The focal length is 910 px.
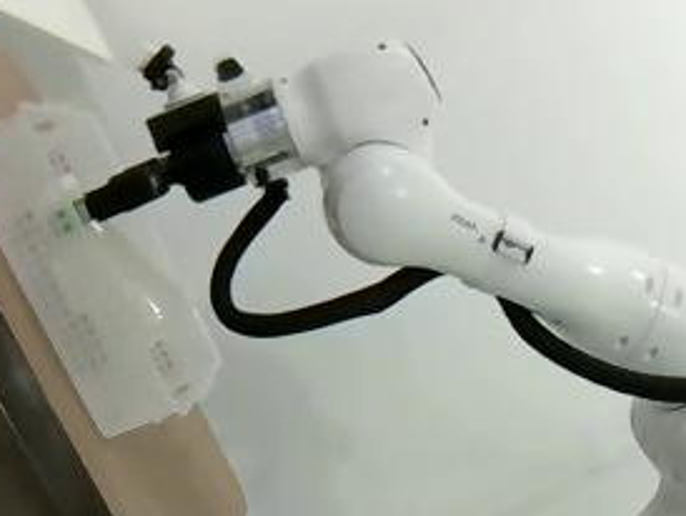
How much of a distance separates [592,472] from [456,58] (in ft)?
2.503

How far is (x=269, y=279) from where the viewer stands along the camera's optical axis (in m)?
1.512

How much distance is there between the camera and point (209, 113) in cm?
75.6

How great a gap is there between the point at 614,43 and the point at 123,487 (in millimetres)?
1141

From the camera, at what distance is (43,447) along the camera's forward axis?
0.582 metres

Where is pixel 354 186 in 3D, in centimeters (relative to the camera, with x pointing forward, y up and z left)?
(69.9, 5.5, -0.9)

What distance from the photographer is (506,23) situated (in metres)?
1.462

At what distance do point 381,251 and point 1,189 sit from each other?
30.5cm

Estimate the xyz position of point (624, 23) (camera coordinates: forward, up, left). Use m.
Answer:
(1.465, 0.405, -0.475)

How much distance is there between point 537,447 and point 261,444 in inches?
19.30

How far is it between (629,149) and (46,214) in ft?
3.566

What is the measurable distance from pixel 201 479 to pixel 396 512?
2.567 ft

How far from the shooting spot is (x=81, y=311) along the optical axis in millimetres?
705

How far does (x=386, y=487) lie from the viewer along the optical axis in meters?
1.576

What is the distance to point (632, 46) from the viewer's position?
57.87 inches

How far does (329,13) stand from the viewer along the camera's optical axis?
4.765 ft

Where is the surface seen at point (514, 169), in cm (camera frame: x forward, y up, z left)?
(149.3, 15.1, -28.4)

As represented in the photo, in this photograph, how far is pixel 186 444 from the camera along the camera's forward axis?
0.898 m
